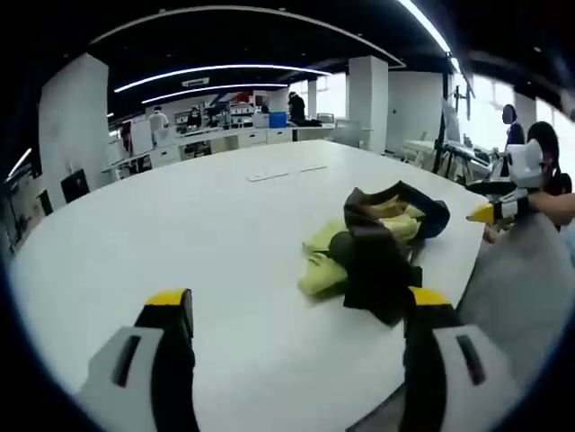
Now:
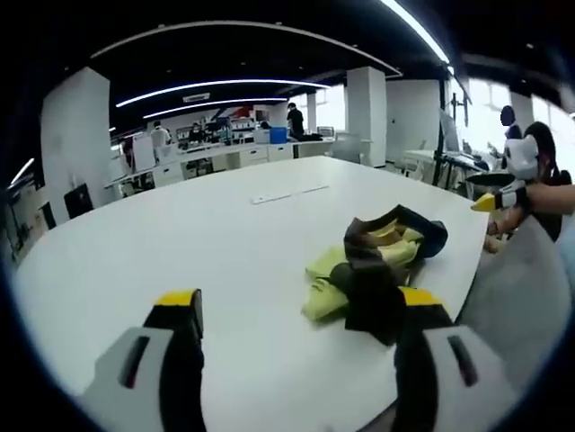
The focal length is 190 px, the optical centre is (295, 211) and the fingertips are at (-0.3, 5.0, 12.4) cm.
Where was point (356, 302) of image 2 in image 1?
[355, 275]
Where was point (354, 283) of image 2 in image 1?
[355, 251]
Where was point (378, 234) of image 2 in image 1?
[379, 207]
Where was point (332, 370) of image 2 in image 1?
[331, 351]
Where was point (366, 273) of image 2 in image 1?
[367, 241]
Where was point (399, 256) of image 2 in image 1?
[401, 229]
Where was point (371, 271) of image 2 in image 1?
[373, 239]
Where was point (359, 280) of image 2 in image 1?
[360, 248]
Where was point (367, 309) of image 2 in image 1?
[367, 283]
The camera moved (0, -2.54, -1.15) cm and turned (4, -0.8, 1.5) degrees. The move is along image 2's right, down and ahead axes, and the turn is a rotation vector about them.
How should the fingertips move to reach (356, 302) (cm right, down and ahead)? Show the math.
Same point in image 1: (355, 275)
Lens distortion: too large to triangulate
Depth ≈ 19.7 cm
Right of the camera ≈ 7.1 cm
Down from the camera ≈ 10.7 cm
Offset = (right, down, depth) − fingertips = (7.1, 10.7, 19.7) − (-0.3, 5.0, 12.4) = (7.4, 5.7, 7.3) cm
Between the fingers? no
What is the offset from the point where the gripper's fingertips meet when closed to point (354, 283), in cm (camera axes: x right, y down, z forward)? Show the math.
Same point in image 1: (355, 251)
Lens distortion: too large to triangulate
Depth ≈ 18.6 cm
Right of the camera ≈ 6.3 cm
Down from the camera ≈ 7.6 cm
Offset = (right, down, depth) − fingertips = (6.3, 7.6, 18.6) − (-0.3, 5.0, 12.4) = (6.6, 2.6, 6.2) cm
Between the fingers? no
